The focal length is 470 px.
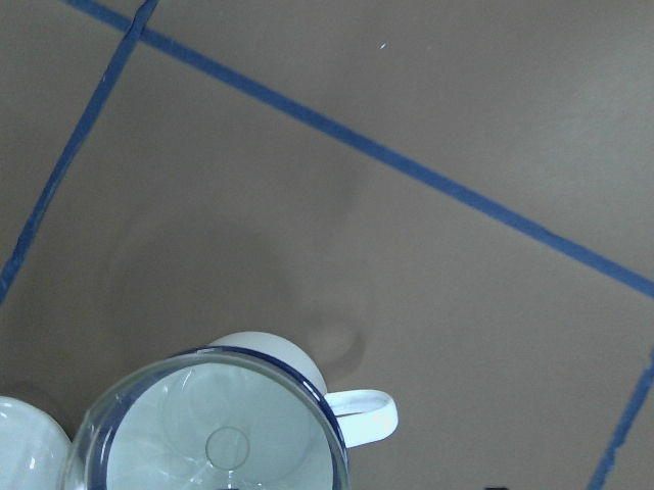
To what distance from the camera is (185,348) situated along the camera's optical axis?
28.9 cm

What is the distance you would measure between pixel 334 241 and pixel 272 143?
0.07 meters

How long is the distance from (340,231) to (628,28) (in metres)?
0.22

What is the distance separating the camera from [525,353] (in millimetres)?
286

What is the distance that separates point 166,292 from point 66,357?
0.07 meters

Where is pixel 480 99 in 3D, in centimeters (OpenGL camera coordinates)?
(9.4, 9.0, -28.9)

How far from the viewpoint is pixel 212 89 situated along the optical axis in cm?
29.1

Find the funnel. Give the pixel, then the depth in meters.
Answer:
[209,430], 0.236 meters

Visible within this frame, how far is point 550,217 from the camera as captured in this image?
287mm

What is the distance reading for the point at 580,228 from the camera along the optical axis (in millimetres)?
286

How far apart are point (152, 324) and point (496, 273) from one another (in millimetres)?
211

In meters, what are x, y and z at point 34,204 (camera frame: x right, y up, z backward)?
(-0.181, 0.026, -0.292)

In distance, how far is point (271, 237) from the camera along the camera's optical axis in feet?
0.95

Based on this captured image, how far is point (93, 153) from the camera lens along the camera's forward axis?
11.49 inches

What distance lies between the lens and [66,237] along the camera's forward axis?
291mm
